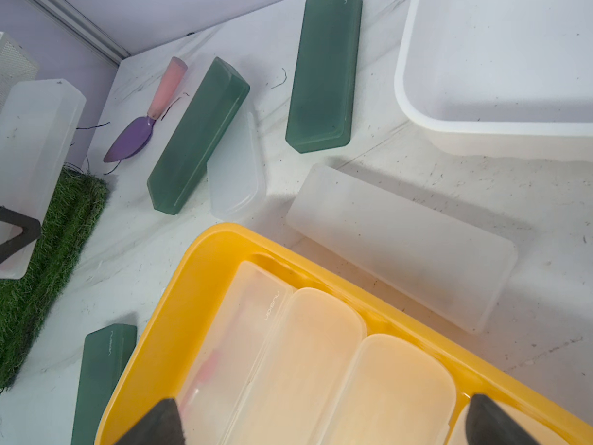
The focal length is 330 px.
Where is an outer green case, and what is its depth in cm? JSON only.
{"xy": [325, 65], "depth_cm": 36.7}
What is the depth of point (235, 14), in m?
0.567
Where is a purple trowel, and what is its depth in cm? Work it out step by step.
Pixel: (134, 136)
Edges: (117, 160), (185, 63)
Size in pixels = √((185 − 117)² + (160 − 63)²) = 118 px
True size ≈ 19.4 cm
Distance from the camera = focal length × true size ÷ size in pixels = 330 × 19.4 ÷ 118 = 54.3 cm
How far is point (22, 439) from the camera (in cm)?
47.0
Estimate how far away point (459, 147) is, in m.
0.255
